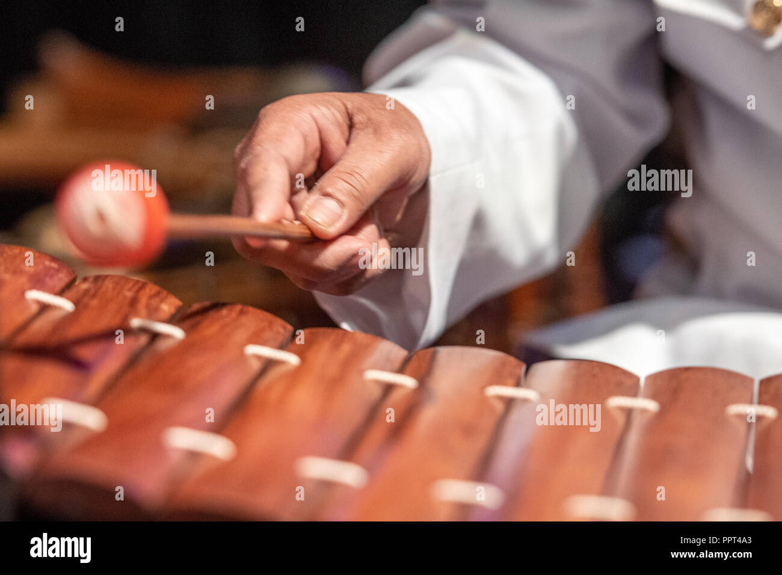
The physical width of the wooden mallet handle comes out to 10 millimeters.
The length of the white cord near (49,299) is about 28 millimeters.
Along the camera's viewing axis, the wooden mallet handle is 583 millimeters out.
